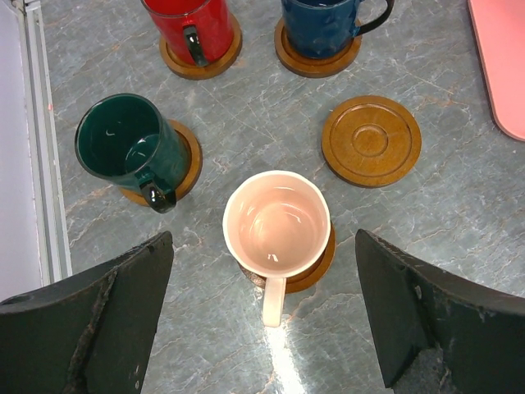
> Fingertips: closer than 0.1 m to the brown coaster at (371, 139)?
no
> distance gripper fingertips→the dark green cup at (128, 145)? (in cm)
28.8 cm
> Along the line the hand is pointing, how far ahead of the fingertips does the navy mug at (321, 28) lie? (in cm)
27.5 cm
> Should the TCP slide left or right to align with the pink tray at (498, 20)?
right
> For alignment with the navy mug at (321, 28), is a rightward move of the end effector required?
yes
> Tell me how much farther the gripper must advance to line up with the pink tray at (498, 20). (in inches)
13.0 in
